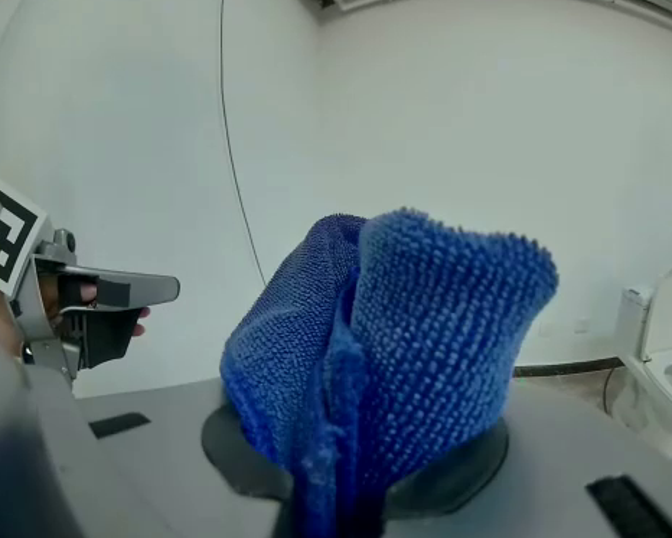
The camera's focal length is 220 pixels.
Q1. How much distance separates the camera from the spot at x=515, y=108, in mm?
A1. Estimated at 751 millimeters.

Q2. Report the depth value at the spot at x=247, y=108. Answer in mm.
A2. The spot at x=247, y=108 sits about 689 millimeters away.

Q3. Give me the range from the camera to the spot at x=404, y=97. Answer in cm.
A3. 100.0 centimeters from the camera.

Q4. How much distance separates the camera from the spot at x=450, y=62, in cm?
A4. Close to 82.6 centimeters.

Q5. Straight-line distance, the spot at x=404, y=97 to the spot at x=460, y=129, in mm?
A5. Best guess: 380 millimeters.

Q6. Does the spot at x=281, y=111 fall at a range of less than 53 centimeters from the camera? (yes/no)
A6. no

